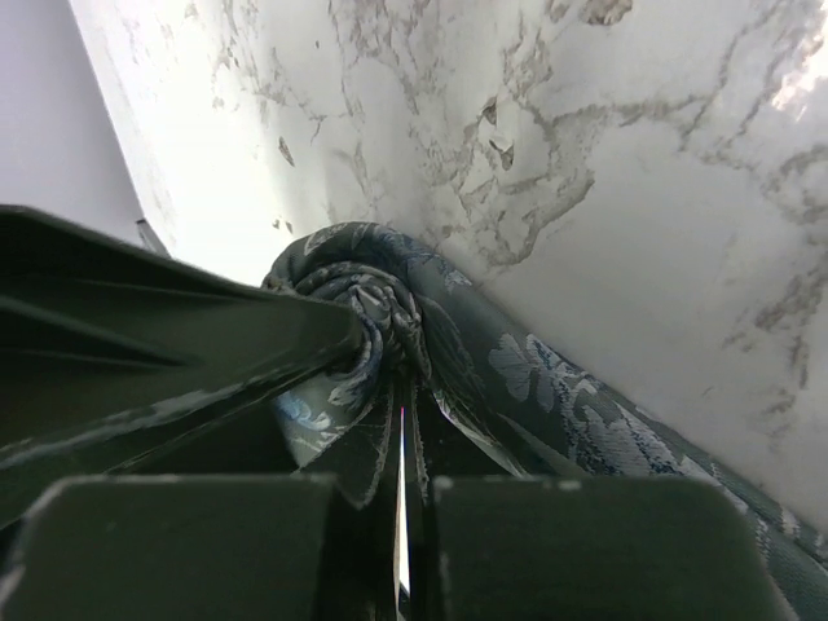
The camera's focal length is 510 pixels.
<question>For the marble, what's the left/right correction for the gripper? (Unit: centimetres)</question>
<answer>right by 3.3 cm</answer>
